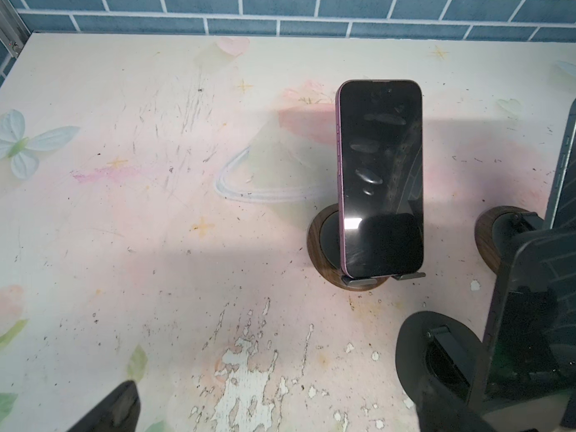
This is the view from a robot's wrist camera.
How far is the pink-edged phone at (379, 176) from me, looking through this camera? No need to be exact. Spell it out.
twenty-three centimetres

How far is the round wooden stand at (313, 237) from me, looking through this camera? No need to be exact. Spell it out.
thirty centimetres

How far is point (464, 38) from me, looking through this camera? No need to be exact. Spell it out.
fifty-five centimetres

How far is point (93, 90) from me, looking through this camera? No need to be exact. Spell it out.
thirty-nine centimetres

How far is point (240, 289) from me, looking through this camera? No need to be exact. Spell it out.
twenty-seven centimetres

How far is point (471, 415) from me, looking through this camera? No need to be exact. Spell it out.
seven centimetres

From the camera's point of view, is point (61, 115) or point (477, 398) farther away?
point (61, 115)

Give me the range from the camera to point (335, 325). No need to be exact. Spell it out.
twenty-six centimetres

